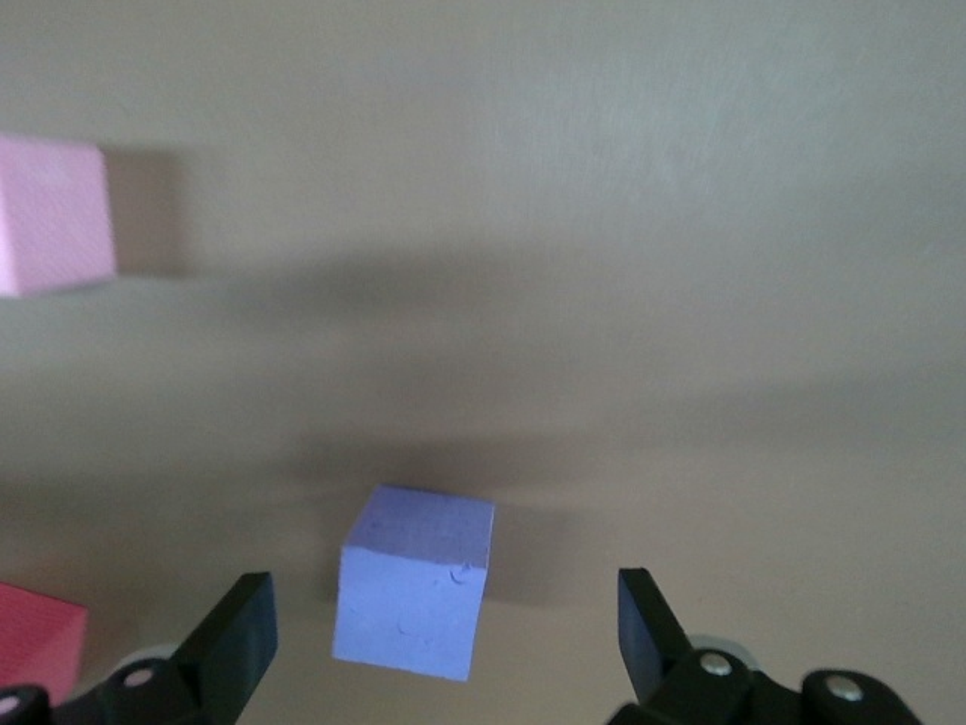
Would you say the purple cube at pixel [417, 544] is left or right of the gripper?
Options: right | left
left

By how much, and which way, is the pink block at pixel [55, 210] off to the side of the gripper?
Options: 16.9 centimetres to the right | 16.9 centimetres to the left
16.9 centimetres to the left

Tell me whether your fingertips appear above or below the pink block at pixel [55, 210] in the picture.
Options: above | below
below

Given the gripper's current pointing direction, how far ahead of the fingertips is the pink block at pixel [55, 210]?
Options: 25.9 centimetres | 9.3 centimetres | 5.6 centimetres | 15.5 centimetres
9.3 centimetres

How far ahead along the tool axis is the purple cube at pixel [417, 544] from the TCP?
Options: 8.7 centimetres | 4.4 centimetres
8.7 centimetres

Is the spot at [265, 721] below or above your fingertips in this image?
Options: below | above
below

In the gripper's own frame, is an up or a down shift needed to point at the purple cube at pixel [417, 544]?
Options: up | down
down

